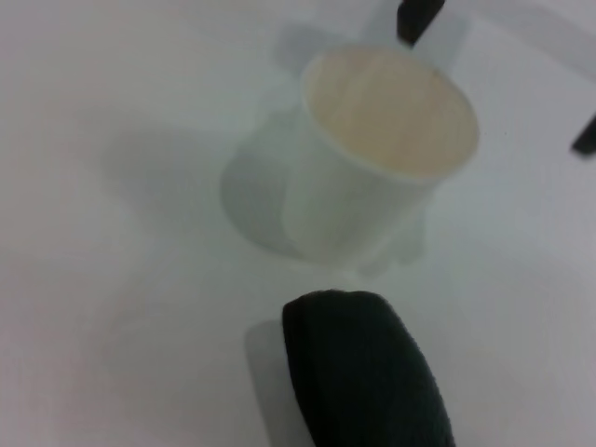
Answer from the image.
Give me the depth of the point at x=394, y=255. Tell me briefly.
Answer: 28 centimetres or so.
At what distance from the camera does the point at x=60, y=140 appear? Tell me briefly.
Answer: Maybe 27 centimetres.
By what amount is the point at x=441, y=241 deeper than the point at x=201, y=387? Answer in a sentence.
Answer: The point at x=441, y=241 is farther by 7 centimetres.
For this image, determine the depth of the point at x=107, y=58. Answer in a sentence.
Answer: I'd estimate 31 centimetres.
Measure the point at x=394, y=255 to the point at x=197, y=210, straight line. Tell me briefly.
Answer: Somewhere around 10 centimetres.
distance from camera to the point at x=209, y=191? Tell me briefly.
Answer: Approximately 27 centimetres.
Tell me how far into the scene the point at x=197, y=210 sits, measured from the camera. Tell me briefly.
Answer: About 26 centimetres from the camera.
